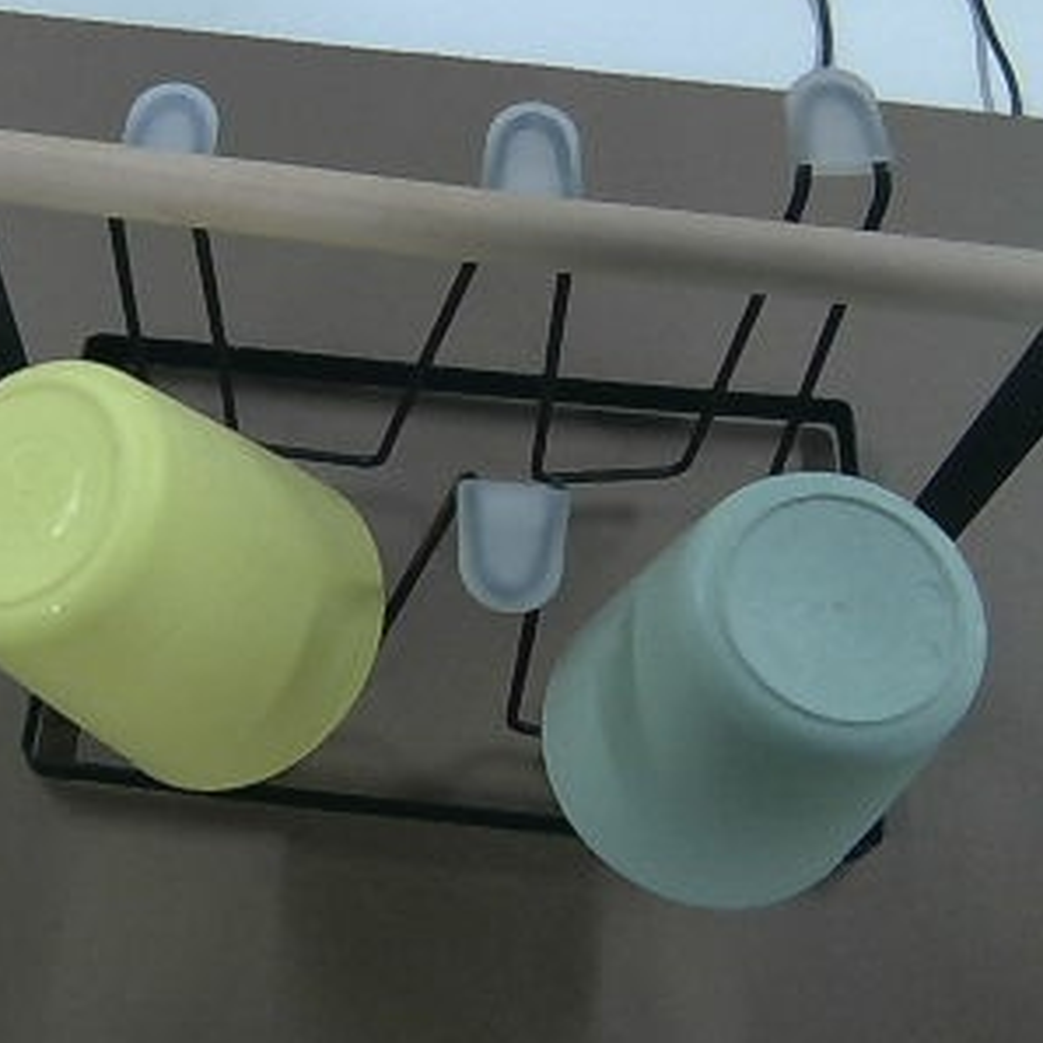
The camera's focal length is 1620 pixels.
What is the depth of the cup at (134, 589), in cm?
31.4
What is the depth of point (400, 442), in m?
0.483
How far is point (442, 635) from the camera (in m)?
0.456
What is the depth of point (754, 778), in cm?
30.3
